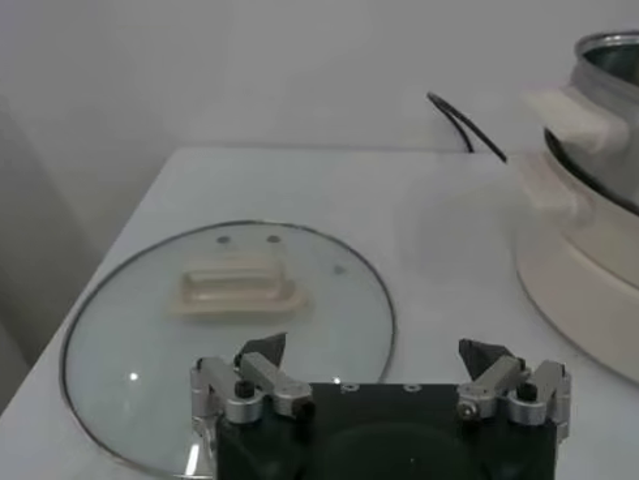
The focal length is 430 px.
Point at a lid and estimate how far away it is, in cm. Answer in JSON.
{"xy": [236, 282], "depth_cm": 36.7}
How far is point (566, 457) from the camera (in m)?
0.309
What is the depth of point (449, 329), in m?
0.399
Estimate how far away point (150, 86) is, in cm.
59.5
